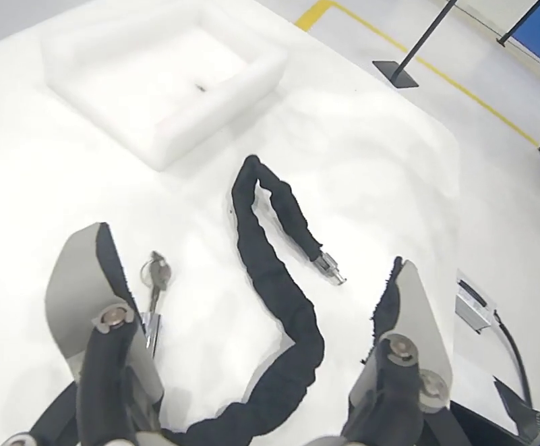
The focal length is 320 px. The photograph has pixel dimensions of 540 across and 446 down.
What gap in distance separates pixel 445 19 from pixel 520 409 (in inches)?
165.38

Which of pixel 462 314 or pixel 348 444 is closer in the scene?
pixel 348 444

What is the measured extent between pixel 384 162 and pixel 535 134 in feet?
10.71

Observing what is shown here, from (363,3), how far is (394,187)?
3.17 metres

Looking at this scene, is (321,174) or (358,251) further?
(321,174)

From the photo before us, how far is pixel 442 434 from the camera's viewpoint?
7.8cm

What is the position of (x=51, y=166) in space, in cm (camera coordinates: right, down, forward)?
(-19.3, -5.1, 27.1)

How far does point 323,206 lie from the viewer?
1.280 feet

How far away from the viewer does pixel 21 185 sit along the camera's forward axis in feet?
0.82

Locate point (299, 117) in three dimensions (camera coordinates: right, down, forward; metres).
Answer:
(0.041, -0.146, 0.469)

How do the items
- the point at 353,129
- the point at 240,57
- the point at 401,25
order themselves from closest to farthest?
the point at 240,57, the point at 353,129, the point at 401,25

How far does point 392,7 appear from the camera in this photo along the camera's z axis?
319.8 cm

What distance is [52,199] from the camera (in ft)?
0.84

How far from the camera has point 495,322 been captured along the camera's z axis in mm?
1392

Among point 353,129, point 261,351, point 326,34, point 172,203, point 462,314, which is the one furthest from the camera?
point 326,34

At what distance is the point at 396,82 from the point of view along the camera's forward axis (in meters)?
2.33

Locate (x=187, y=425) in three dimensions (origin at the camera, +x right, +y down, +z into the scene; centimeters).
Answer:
(-5.7, 14.2, 20.9)

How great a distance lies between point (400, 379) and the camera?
80 millimetres

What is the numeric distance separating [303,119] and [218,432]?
40.1 cm

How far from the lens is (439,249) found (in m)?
0.44

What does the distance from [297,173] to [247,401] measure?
0.868ft

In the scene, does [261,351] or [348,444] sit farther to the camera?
[261,351]

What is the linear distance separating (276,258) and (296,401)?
0.12m
